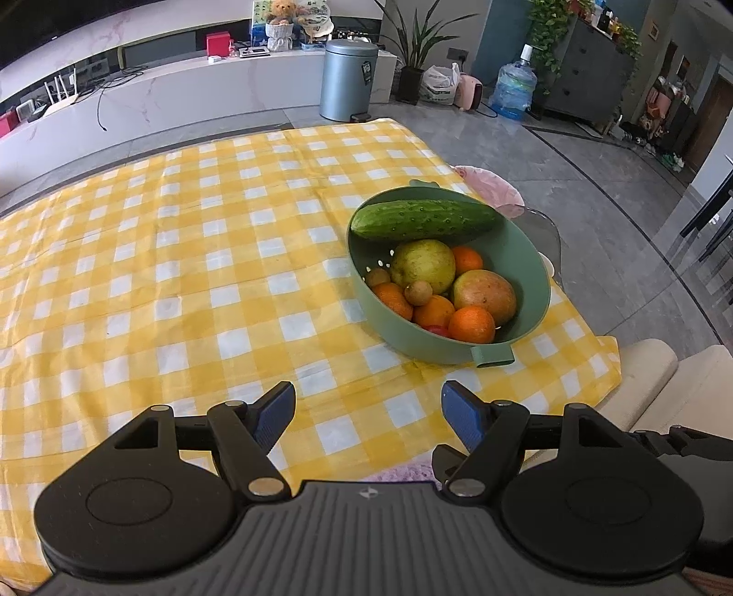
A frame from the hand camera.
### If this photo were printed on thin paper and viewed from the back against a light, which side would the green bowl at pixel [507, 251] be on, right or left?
left

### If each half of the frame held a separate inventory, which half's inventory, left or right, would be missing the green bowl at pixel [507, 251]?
left

